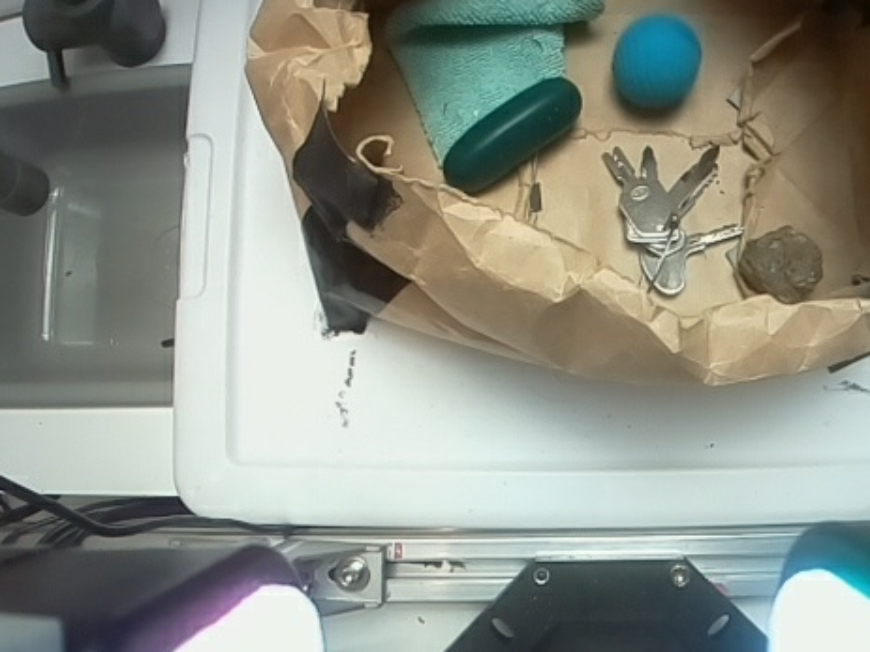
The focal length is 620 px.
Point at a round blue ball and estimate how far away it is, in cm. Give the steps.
Pixel: (658, 62)
Edges: (657, 14), (657, 111)
Apparent size = 111 - 14 = 97 px
True size ≈ 4.1 cm
Distance = focal length × true size / apparent size = 620 × 4.1 / 97 = 26.2 cm
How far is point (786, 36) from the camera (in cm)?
27.2
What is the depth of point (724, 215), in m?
0.272
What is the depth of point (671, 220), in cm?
27.1
